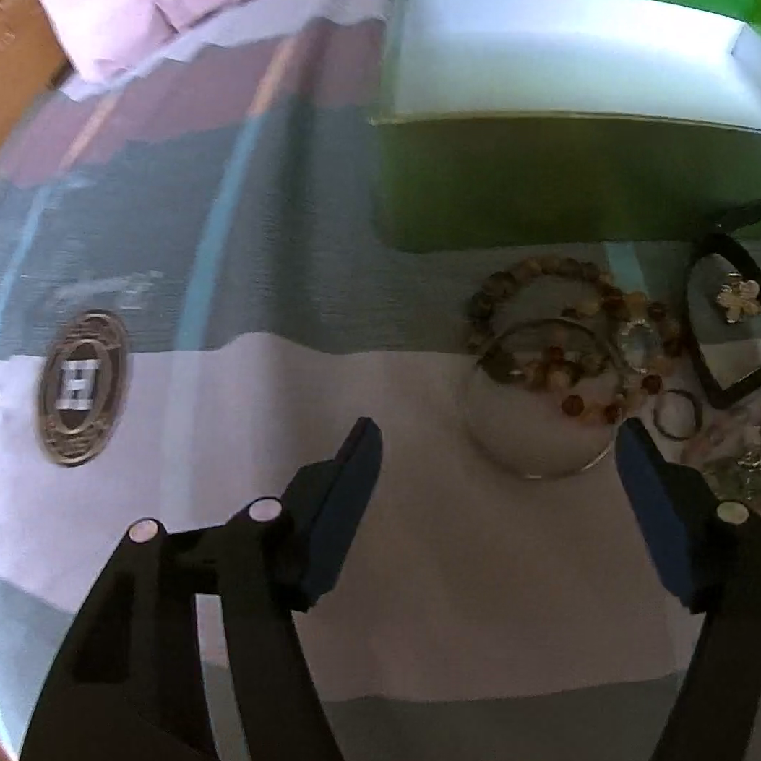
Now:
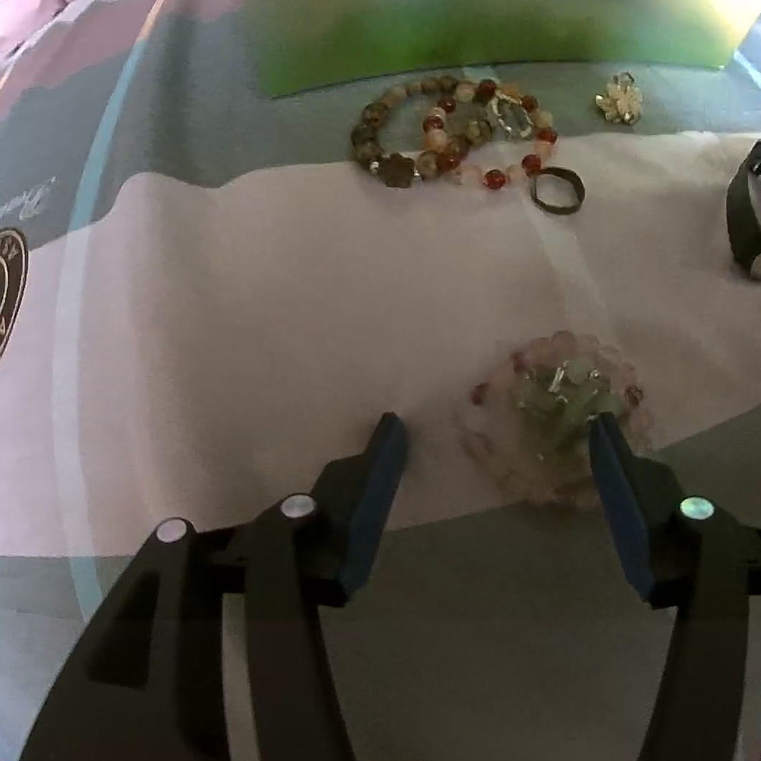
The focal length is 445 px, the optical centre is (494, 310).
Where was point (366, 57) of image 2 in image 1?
[497, 225]
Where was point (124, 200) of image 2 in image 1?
[237, 344]
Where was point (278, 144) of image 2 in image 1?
[399, 312]
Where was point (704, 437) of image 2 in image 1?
hidden
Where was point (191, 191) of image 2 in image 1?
[308, 348]
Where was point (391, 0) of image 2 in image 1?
[530, 176]
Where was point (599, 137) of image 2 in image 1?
[718, 342]
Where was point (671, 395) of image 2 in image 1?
hidden
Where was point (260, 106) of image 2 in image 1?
[382, 255]
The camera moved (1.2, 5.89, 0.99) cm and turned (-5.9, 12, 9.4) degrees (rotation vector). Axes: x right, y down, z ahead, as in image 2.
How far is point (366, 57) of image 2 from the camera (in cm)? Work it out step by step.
Match in image 1: (497, 225)
Lens distortion: too large to triangulate
Depth by eye ≈ 16.5 cm
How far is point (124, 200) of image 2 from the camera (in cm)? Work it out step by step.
Match in image 1: (237, 344)
Lens distortion: too large to triangulate
Depth by eye ≈ 12.0 cm
